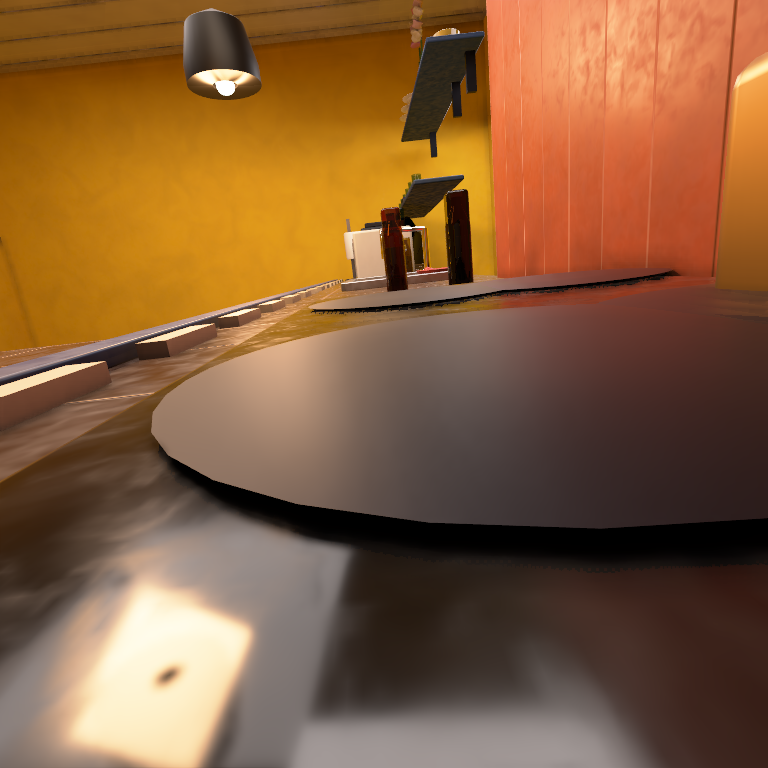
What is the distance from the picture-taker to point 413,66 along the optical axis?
14.537ft

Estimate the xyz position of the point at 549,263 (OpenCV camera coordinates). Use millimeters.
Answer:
(439, -319, 1141)

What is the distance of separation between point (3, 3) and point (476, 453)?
5.312 m

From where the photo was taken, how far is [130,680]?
6.4 centimetres

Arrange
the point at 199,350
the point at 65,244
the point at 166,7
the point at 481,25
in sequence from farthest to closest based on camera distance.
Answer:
1. the point at 65,244
2. the point at 481,25
3. the point at 166,7
4. the point at 199,350

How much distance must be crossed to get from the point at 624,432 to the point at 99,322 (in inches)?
234.41

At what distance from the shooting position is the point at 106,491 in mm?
128

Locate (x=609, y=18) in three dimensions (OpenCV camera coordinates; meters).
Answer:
(0.402, -0.652, 0.768)

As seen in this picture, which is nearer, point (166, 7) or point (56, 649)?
point (56, 649)

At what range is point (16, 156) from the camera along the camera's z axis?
4.517 metres

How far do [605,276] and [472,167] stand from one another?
15.275ft

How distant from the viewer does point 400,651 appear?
0.064m

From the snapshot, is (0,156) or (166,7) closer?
(166,7)

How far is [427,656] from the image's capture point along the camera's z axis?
6.2 cm

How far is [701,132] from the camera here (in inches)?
23.40

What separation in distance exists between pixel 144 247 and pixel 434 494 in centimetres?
561.8

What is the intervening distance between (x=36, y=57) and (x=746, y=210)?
6024 millimetres

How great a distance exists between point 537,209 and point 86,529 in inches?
50.68

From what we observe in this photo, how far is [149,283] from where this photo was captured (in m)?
4.888

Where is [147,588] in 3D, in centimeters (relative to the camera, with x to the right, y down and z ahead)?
(-4.6, 4.0, 8.3)

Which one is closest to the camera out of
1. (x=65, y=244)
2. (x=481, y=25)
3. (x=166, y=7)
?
(x=166, y=7)

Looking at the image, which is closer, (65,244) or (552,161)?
(552,161)

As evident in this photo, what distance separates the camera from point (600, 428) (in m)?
0.116
